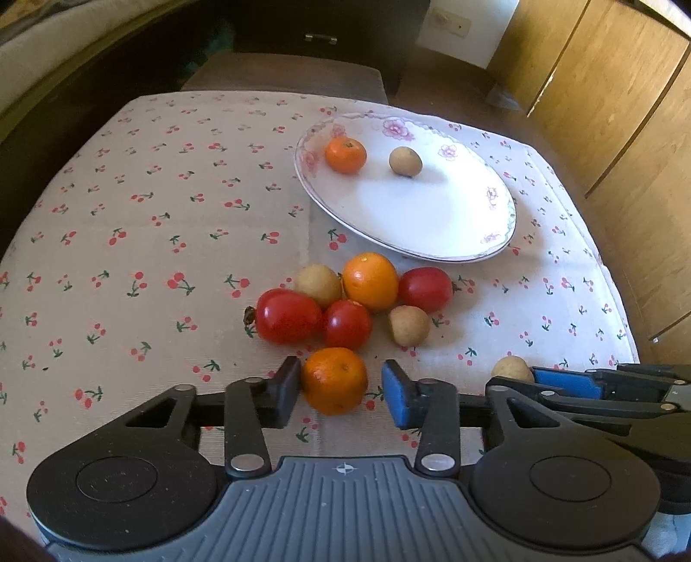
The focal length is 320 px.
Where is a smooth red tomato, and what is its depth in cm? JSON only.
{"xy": [346, 319], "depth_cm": 16.9}
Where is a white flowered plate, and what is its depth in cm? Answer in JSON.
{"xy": [457, 211], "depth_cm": 26.2}
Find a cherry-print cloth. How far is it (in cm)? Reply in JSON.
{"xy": [135, 266], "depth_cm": 17.9}
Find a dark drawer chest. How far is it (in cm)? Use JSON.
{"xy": [375, 33], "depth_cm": 71.6}
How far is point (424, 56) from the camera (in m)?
1.051
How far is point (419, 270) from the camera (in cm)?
19.8
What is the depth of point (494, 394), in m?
0.091
